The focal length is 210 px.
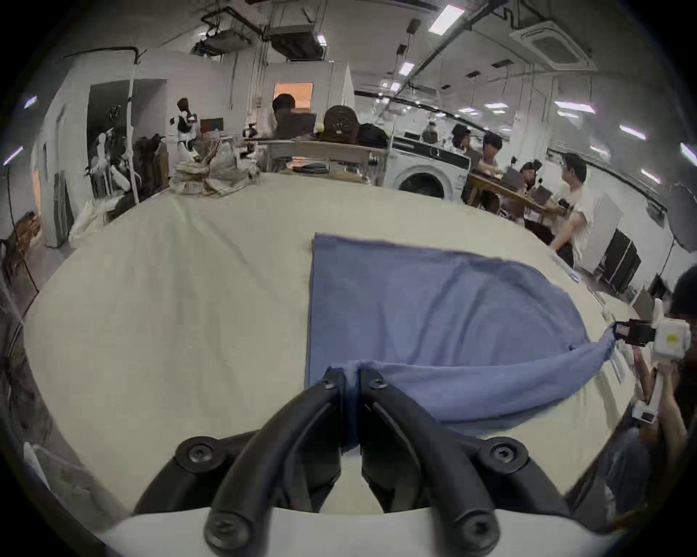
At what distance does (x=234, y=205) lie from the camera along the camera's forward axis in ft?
1.524

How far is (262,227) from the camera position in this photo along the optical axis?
0.382 metres

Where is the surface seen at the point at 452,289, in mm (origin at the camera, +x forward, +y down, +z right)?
(307, 16, 166)

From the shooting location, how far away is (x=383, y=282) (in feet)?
0.977

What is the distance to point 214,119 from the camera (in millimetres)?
3218

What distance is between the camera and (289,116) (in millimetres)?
1043

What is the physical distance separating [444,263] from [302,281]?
25.6 cm

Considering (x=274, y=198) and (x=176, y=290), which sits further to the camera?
(x=274, y=198)

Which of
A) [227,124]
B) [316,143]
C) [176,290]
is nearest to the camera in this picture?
[176,290]

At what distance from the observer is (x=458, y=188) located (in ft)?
4.095

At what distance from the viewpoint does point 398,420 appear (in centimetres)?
6.5

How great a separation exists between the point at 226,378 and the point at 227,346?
3.6 centimetres

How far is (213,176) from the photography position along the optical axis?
0.541 meters

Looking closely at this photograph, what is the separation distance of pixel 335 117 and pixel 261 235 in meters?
1.144

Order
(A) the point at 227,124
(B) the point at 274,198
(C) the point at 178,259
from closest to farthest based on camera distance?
(C) the point at 178,259 < (B) the point at 274,198 < (A) the point at 227,124

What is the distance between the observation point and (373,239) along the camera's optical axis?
1.256 feet

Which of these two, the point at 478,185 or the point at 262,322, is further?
the point at 478,185

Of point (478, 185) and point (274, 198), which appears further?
point (478, 185)

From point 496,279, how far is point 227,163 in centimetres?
83.3

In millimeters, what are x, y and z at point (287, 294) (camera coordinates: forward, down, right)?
(253, 19, -77)

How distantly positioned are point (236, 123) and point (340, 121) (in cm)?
510.2

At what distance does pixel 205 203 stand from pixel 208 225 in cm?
17.0

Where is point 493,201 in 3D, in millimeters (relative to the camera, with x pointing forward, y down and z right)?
(1843, -876, 1624)
